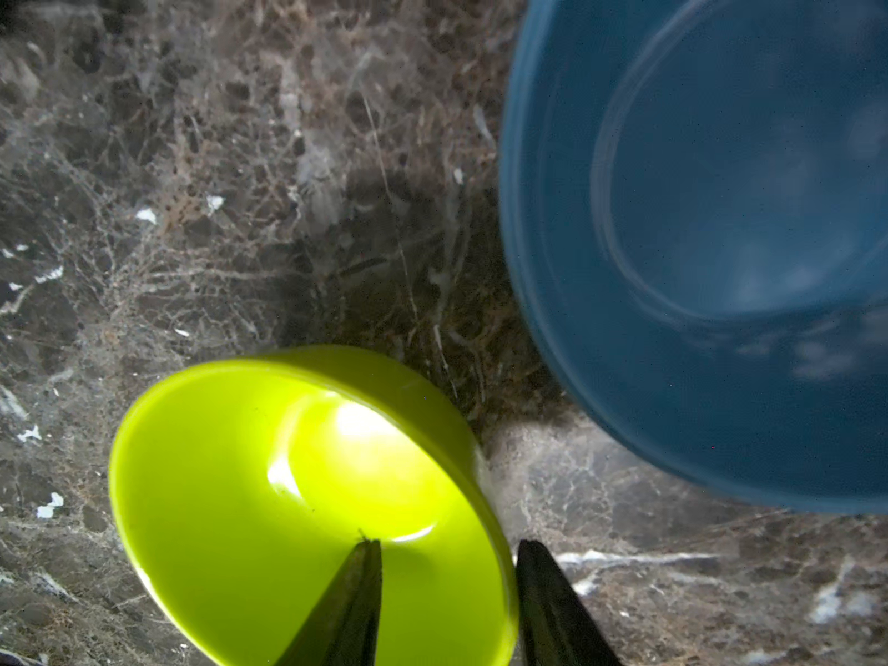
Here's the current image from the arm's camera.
### The yellow bowl @ (262, 490) — how far ahead of the fingertips along the approach axis? Round it.
3 cm

### How much farther forward along the gripper's axis is the plain blue bowl @ (752, 231) than the fingertips? Round it.
3 cm

### does the gripper need to shift left to line up with the yellow bowl @ (262, 490)
Yes

